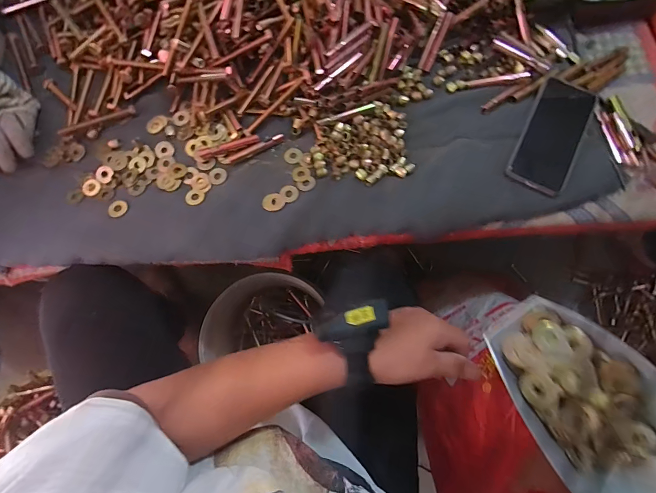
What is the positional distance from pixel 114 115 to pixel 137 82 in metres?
0.06

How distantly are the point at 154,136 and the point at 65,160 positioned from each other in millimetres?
128

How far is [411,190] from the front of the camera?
0.47 m

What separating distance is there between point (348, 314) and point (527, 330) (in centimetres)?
15.2

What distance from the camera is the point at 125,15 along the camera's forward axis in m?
0.47

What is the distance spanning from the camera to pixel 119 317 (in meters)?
0.51

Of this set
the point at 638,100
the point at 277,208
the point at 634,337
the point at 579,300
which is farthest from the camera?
the point at 579,300

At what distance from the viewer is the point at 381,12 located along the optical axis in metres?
0.49

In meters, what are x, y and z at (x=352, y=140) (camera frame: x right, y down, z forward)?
(0.034, -0.144, 0.463)

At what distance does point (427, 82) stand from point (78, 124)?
0.51 meters

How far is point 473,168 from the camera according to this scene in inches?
18.20

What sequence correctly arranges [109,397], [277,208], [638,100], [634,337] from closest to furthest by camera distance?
[109,397], [277,208], [638,100], [634,337]

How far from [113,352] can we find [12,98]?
1.305 ft

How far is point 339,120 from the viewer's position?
46.8cm

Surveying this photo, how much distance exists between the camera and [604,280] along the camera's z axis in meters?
0.86

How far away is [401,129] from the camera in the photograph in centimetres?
47.8

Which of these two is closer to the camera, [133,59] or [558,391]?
[558,391]

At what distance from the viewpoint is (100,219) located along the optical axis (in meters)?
0.46

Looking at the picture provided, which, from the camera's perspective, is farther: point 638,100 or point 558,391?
point 638,100

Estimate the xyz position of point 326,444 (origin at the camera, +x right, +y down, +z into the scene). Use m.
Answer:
(-0.002, 0.230, 0.396)

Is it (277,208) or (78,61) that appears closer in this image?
(277,208)

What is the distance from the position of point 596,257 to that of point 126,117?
1.06m

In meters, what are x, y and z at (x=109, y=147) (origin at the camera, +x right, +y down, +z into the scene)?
(-0.309, -0.140, 0.480)
